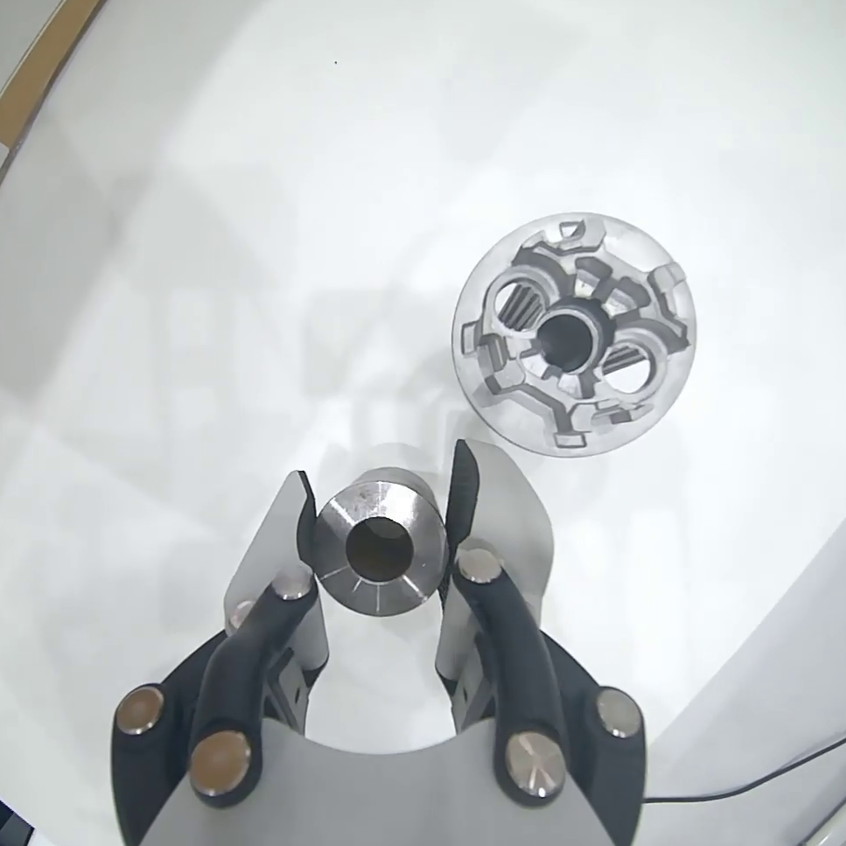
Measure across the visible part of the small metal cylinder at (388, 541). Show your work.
Actual size ~ 3.3 cm
Edges: (314, 541), (445, 541)
Size in pixels = 445 - 314 = 131 px
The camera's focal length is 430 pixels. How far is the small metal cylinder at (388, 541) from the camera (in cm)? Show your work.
Depth = focal length * actual size / size in pixels = 430 * 3.3 / 131 = 10.8 cm
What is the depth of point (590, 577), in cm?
15.8
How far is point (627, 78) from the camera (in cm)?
14.0
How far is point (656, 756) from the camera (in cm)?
78.5
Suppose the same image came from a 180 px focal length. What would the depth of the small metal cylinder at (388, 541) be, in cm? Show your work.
Depth = focal length * actual size / size in pixels = 180 * 3.3 / 131 = 4.5 cm
